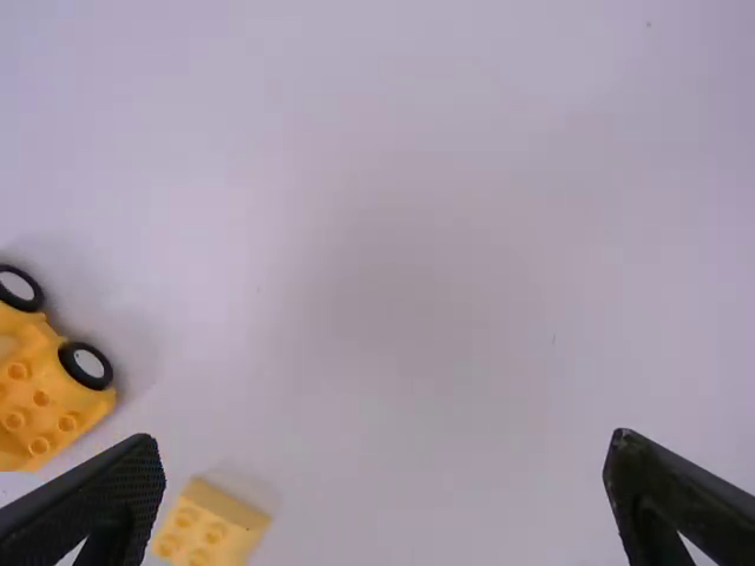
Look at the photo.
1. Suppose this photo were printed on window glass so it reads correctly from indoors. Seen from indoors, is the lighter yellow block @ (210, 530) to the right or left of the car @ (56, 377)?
right
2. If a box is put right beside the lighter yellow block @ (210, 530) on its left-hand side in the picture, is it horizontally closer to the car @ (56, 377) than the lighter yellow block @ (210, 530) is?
yes
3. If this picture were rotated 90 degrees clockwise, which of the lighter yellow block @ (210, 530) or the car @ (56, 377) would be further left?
the lighter yellow block
